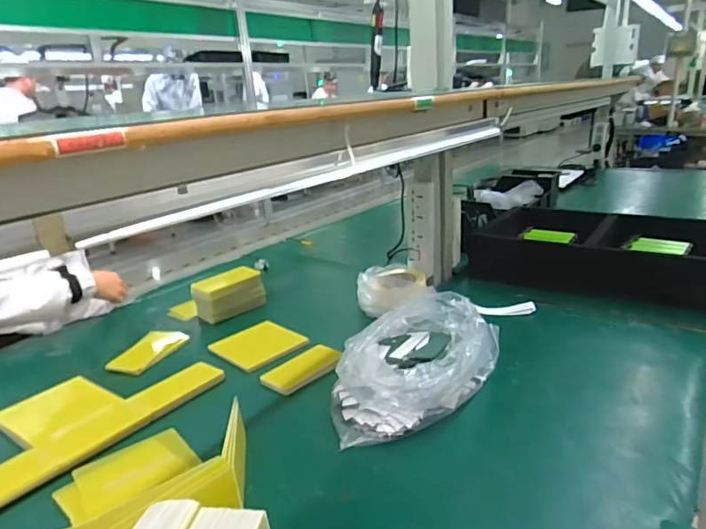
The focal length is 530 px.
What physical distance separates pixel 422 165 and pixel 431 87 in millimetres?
159

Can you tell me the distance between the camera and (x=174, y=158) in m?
0.564

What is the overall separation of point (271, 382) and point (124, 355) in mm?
300

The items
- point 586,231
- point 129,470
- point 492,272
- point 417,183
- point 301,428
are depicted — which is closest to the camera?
point 129,470

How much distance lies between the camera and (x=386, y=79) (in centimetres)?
161.1

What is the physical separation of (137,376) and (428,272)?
62.7 cm

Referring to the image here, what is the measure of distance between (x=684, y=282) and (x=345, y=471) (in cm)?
84.4

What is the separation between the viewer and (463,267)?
1.294m

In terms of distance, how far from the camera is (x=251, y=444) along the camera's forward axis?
77.7 centimetres

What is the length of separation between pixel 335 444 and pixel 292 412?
0.397 feet

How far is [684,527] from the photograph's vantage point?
529 millimetres

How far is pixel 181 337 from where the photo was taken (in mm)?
1046

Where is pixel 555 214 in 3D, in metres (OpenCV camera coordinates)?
(0.561, -0.137, 1.426)

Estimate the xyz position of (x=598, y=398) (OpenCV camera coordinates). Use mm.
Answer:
(383, 208, 785)

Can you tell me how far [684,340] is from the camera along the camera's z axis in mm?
859

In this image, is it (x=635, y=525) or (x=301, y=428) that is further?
(x=301, y=428)

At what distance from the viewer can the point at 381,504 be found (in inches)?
23.86

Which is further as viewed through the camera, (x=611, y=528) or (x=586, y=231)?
(x=586, y=231)

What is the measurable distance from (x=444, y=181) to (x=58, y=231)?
873 millimetres

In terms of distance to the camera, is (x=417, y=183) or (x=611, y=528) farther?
(x=417, y=183)

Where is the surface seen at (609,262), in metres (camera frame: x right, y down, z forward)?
(0.637, -0.005, 1.265)

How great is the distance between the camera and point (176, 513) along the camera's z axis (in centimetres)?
44.7

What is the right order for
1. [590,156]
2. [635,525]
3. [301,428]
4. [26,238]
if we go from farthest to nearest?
1. [590,156]
2. [301,428]
3. [635,525]
4. [26,238]
